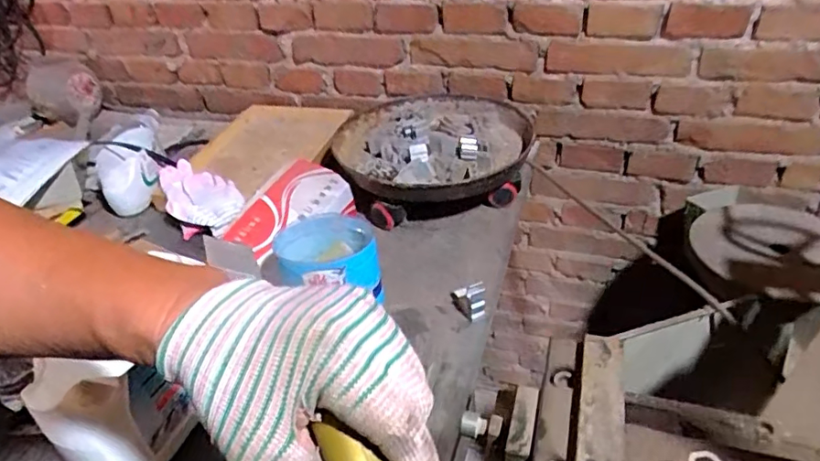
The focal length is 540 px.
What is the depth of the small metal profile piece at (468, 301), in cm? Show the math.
Edge pixels: (466, 286), (477, 319)
Physical size ≈ 4.6 cm
Size in pixels = √((477 − 466)² + (319 − 286)²) = 35 px
Depth = focal length × physical size ÷ size in pixels = 540 × 4.6 ÷ 35 = 71.0 cm
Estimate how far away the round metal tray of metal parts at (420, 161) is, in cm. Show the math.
Edge pixels: (341, 173), (535, 134)
Physical size ≈ 34.2 cm
Size in pixels = √((535 − 341)² + (173 − 134)²) = 198 px
Depth = focal length × physical size ÷ size in pixels = 540 × 34.2 ÷ 198 = 93.3 cm
